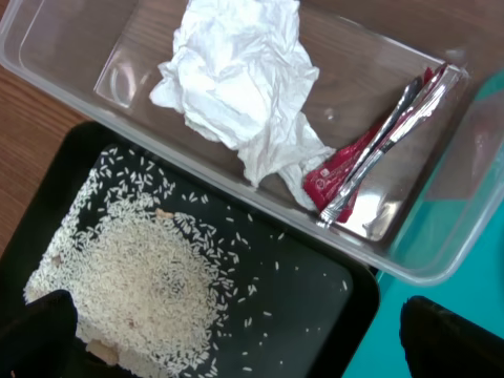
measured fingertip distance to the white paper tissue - 212 millimetres.
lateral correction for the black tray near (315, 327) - 61 millimetres to the right.
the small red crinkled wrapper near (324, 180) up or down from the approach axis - Down.
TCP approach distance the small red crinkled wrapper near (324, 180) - 169 millimetres.
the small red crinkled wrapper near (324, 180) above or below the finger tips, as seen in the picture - Above.
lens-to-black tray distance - 276 millimetres.
